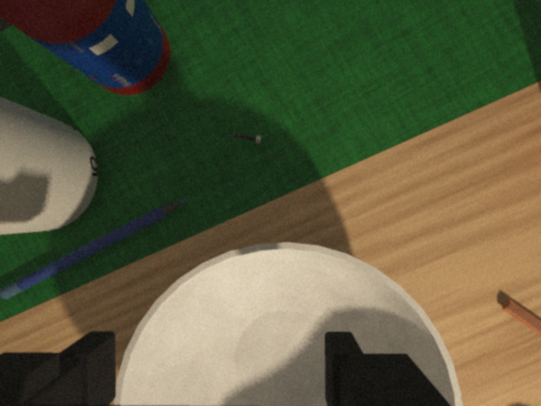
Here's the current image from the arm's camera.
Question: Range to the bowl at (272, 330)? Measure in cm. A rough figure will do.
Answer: 23 centimeters or so.

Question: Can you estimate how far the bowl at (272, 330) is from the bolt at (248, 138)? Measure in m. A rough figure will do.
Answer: Roughly 0.12 meters.

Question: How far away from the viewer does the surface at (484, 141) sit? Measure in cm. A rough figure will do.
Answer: Somewhere near 24 centimeters.

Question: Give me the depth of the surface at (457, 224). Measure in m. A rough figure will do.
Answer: 0.23 meters, roughly.

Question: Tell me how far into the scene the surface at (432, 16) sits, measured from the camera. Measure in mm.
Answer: 239 millimeters.

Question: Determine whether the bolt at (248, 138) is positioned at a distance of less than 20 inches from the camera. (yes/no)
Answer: yes

